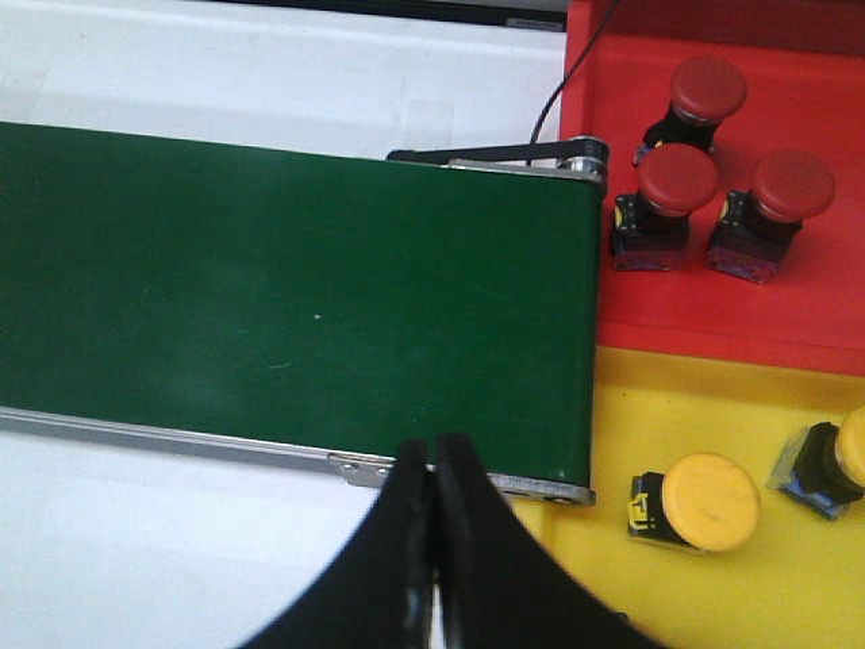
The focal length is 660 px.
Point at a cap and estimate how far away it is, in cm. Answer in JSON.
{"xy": [710, 499], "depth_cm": 26.3}
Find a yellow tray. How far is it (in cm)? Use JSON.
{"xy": [785, 591], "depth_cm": 31.7}
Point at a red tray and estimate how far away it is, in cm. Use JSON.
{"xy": [803, 318], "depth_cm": 37.1}
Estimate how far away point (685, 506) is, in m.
0.26
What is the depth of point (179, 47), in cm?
46.5
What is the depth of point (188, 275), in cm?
31.6
